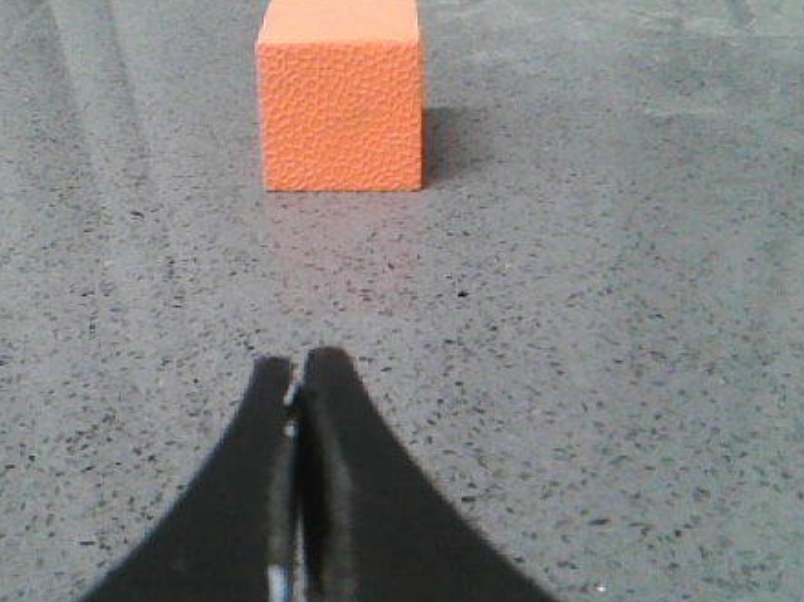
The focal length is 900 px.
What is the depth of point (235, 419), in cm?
9.5
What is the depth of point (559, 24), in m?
0.512
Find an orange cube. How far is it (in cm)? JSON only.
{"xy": [341, 90], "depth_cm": 32.4}
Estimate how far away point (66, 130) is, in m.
0.408
